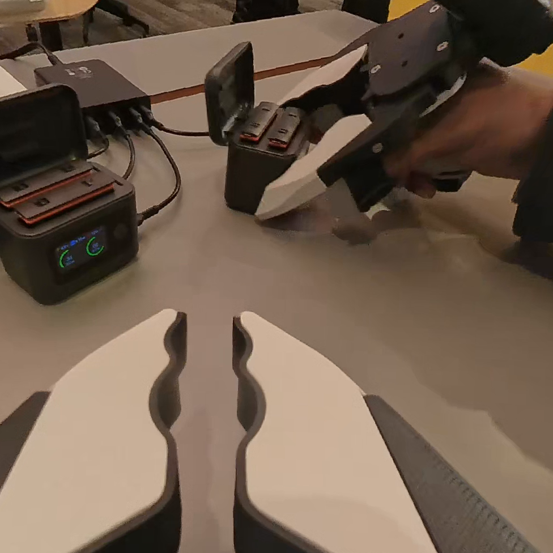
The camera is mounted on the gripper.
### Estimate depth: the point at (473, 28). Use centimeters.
Roughly 28.0 centimetres

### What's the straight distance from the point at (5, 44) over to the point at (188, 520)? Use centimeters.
Roughly 299.9 centimetres

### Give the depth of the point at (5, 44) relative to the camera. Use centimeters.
Roughly 246.7 centimetres

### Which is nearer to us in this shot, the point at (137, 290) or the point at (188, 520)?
The point at (188, 520)

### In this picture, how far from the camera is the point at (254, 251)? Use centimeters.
Roughly 31.9 centimetres

